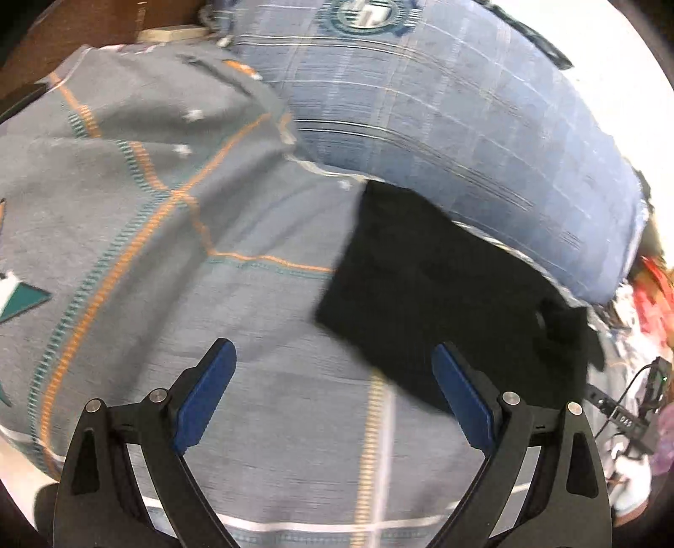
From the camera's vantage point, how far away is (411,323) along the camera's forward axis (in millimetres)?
228

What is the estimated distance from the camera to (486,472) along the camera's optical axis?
4.0 cm

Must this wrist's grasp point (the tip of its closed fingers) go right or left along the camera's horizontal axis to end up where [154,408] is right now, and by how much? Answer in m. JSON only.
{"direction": "left", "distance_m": 0.056}

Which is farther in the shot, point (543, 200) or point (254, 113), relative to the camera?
point (543, 200)

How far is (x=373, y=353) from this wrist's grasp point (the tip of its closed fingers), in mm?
85

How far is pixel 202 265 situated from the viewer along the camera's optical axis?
205 millimetres

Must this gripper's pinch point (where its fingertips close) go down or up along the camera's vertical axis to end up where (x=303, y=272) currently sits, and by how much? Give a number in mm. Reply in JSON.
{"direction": "up", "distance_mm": 39}

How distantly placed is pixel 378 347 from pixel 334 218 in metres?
0.171

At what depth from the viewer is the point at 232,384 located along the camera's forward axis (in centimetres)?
15.3

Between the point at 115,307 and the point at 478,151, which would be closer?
the point at 115,307

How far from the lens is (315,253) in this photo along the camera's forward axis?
26.2cm

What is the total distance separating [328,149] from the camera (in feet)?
1.308

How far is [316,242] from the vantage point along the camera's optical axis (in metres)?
0.273

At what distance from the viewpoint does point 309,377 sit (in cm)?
17.5

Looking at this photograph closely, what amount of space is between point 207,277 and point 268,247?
0.068m

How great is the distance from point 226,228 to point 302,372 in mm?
157

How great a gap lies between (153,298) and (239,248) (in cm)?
9.3

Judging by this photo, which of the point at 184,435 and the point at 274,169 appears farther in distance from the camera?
the point at 274,169

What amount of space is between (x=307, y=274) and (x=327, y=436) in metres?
0.142

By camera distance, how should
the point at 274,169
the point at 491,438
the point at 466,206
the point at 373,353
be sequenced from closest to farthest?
1. the point at 491,438
2. the point at 373,353
3. the point at 274,169
4. the point at 466,206

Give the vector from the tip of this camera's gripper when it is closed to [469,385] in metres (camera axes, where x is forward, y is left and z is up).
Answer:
(-0.054, -0.048, -0.004)

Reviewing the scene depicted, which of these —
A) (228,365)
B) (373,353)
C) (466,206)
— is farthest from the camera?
(466,206)

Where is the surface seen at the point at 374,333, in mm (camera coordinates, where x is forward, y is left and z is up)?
(216, -35, -49)

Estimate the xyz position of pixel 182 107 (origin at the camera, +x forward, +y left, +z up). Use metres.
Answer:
(0.178, 0.144, 0.162)

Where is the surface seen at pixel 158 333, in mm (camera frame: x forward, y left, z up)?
(153, 126, -41)

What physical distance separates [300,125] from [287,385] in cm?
38.6

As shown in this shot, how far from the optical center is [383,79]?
1.089 ft
